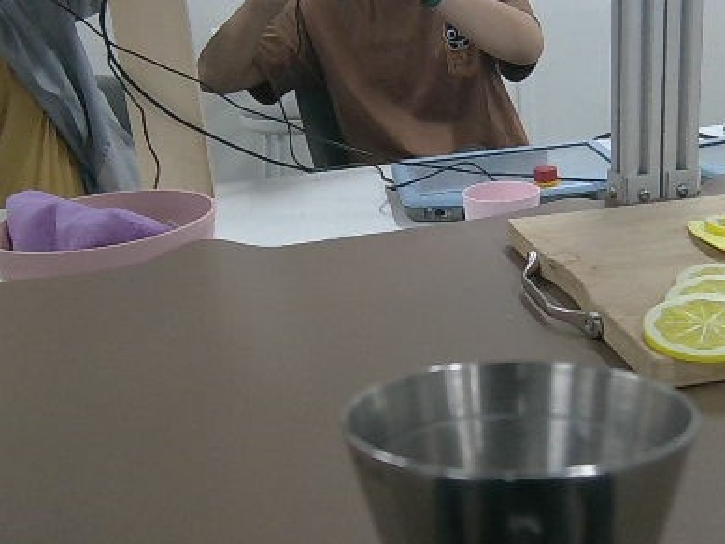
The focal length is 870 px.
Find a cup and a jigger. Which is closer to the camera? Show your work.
Cup: pixel (490, 197), depth ≈ 85.0 cm
Jigger: pixel (518, 481), depth ≈ 14.8 cm
Compare the depths: 14.8 < 85.0
Closer: jigger
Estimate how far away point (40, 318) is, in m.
0.534
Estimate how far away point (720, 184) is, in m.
0.692
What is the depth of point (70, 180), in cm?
149.6
